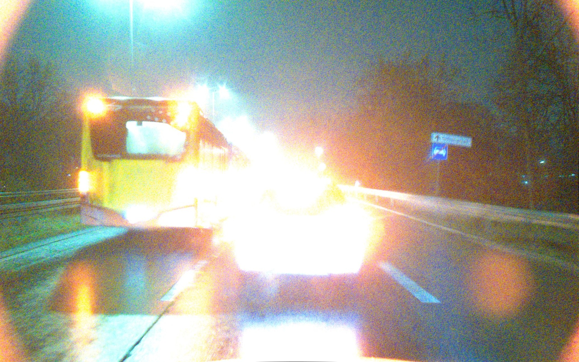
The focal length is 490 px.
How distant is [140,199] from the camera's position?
10.4 m

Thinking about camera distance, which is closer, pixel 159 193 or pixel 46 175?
pixel 159 193

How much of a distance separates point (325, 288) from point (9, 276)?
15.5 feet

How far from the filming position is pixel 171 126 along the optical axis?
10.4m

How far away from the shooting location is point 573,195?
16.7 meters

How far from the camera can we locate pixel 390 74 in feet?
106

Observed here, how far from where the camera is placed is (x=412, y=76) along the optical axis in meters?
32.0

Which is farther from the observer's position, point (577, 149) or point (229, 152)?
point (229, 152)

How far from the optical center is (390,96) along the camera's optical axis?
32306 millimetres

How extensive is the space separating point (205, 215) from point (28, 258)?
3.77 metres

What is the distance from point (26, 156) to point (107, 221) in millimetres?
35142

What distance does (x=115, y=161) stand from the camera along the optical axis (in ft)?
34.0

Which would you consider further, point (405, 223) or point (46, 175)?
point (46, 175)

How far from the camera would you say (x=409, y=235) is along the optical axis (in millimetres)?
13400

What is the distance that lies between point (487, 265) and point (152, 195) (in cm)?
681

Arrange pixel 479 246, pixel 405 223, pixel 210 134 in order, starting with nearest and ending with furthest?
pixel 479 246
pixel 210 134
pixel 405 223

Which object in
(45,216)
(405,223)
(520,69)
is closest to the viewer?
(45,216)

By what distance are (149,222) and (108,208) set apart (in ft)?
3.00

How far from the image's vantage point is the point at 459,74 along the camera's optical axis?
3156cm

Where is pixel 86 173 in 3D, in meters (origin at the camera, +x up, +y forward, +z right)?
(0.10, 10.33, -4.41)

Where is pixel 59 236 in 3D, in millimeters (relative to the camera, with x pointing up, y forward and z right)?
(-1351, 11932, -5762)

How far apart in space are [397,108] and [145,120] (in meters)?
23.8

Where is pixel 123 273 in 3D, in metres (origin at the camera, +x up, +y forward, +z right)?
(-1.92, 10.33, -3.63)
